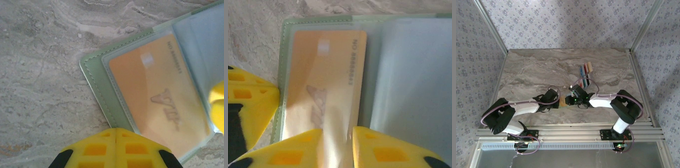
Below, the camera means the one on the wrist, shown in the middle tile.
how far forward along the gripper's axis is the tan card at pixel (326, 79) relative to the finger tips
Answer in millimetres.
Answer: approx. 33 millimetres
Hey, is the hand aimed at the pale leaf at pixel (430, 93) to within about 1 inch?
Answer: nope
